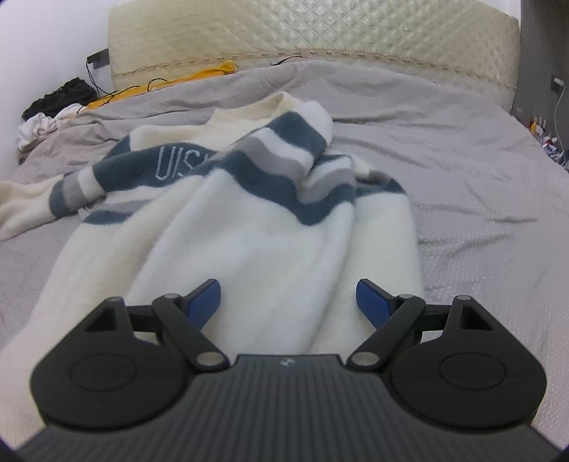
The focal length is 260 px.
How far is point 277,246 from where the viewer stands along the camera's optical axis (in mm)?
225

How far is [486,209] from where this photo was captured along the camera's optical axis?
29.7cm

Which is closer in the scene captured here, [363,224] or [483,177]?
[363,224]

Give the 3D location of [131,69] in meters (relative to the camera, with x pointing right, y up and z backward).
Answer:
(-0.710, 0.686, -0.866)

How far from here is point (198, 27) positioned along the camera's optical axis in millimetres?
777

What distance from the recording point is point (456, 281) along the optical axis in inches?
8.25

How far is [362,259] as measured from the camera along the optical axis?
0.700ft

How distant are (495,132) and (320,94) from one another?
0.49 meters

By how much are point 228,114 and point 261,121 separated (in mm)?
87

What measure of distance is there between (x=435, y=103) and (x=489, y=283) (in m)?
0.57

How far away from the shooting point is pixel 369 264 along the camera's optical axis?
207mm

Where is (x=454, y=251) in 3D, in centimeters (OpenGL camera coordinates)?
(17.0, -2.9, -23.6)

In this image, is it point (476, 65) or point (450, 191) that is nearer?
point (450, 191)

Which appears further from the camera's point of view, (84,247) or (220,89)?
(220,89)

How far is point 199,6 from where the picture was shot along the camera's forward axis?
72.2 cm

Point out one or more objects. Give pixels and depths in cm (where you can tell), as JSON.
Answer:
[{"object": "yellow cloth", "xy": [199, 76]}, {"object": "cream sweater", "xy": [256, 234], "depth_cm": 23.3}, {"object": "grey bed", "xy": [462, 170], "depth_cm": 38.4}, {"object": "quilted cream headboard", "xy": [320, 32], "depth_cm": 77.5}]

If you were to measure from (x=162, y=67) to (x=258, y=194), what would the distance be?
3.305 feet

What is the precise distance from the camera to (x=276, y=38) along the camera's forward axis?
31.73 inches
